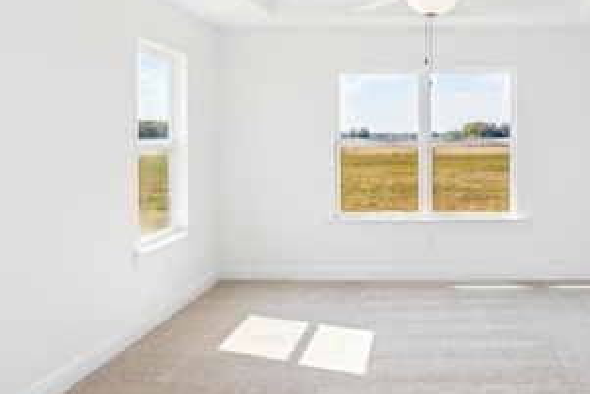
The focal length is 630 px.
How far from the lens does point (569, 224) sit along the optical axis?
5636 millimetres

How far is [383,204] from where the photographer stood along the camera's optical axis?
6.09 metres

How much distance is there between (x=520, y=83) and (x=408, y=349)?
2894 mm

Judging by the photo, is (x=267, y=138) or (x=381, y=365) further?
(x=267, y=138)

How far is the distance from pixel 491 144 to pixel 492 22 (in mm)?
1180

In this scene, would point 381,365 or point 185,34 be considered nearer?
point 381,365

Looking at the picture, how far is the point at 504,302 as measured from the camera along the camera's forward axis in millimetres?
5022

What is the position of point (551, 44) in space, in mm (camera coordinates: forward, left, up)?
(5499, -2403, 1434)

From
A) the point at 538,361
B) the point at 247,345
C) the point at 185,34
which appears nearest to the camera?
the point at 538,361

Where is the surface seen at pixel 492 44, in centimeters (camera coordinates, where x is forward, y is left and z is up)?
(562, -186, 144)

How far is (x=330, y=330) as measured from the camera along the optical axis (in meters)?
4.58

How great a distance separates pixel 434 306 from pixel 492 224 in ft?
4.03

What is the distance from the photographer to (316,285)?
5960 mm

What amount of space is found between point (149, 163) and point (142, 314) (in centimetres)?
110

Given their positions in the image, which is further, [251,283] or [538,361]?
[251,283]

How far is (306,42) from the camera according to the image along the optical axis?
19.5 ft

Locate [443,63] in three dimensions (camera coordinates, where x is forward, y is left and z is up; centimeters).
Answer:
(574, -141, 126)

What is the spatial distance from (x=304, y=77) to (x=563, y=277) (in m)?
3.10

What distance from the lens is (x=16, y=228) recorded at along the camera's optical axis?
333 cm

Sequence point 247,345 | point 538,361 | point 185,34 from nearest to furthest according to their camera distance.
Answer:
point 538,361 → point 247,345 → point 185,34

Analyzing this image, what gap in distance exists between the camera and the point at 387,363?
385cm

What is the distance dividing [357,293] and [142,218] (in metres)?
1.89

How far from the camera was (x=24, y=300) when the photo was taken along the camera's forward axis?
135 inches
